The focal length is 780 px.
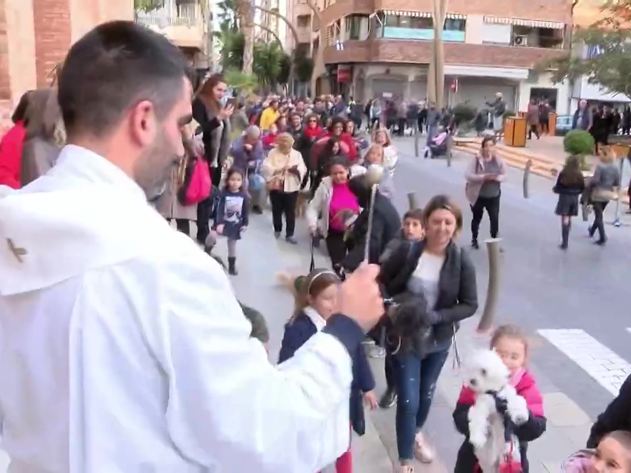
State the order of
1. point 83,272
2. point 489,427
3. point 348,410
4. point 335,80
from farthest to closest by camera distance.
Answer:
point 335,80
point 489,427
point 348,410
point 83,272

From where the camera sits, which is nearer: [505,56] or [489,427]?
[489,427]

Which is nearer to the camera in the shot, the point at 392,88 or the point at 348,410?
the point at 348,410

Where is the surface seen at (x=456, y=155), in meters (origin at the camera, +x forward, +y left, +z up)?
(25.06, -4.54, 2.62)

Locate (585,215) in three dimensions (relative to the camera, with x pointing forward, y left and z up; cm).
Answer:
(1198, -420, 33)

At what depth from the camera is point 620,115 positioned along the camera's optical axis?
30.0 m

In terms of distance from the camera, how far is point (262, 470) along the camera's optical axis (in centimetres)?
127

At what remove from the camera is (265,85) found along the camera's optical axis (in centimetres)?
6048

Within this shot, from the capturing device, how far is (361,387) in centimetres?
377

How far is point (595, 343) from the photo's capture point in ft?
22.6

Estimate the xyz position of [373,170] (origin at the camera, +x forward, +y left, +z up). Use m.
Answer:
(7.83, -0.58, 0.66)

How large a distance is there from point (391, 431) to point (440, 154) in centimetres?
1985

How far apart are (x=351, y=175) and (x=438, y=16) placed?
89.0 feet

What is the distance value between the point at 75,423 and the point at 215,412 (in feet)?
0.76

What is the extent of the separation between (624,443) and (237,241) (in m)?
7.78

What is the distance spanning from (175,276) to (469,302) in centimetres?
338

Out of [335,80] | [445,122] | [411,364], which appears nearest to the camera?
[411,364]

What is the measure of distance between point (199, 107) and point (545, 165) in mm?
15226

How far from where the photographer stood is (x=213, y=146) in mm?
8225

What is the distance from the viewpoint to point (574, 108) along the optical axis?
142ft

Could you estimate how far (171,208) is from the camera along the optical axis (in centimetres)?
772

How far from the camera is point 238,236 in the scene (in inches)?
343

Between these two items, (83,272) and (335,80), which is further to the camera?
(335,80)
